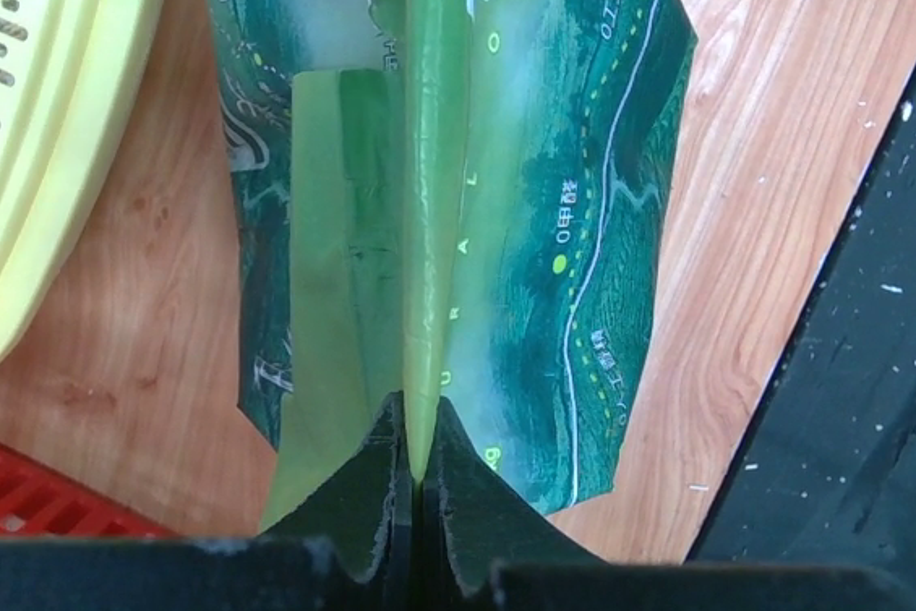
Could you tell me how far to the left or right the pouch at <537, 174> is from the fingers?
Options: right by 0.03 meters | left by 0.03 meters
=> right by 0.03 meters
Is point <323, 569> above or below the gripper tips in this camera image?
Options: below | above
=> below
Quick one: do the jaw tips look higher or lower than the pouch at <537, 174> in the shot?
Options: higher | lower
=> lower
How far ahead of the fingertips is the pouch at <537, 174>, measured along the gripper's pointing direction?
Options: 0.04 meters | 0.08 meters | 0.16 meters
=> 0.04 meters
